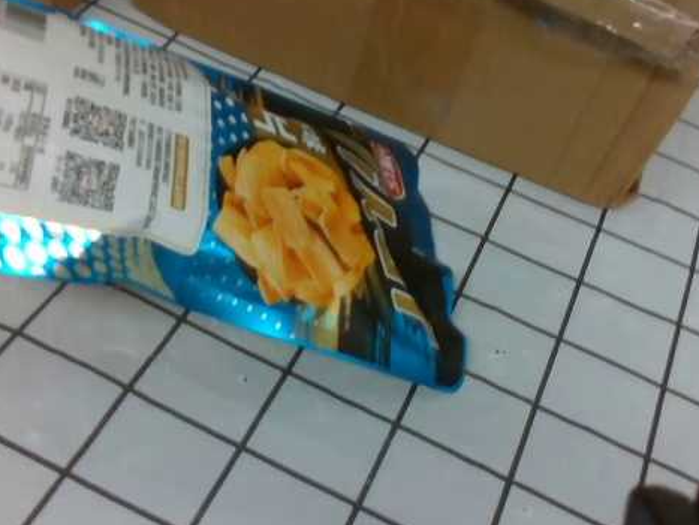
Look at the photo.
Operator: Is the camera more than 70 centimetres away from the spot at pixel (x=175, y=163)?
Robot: no
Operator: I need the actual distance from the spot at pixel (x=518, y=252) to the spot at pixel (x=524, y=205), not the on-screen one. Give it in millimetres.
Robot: 33 millimetres
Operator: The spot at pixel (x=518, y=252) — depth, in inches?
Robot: 17.1 inches
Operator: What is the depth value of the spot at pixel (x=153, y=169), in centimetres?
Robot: 32.0 centimetres
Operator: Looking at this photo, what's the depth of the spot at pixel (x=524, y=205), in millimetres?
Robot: 457 millimetres
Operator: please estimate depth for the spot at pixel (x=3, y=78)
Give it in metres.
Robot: 0.308 metres
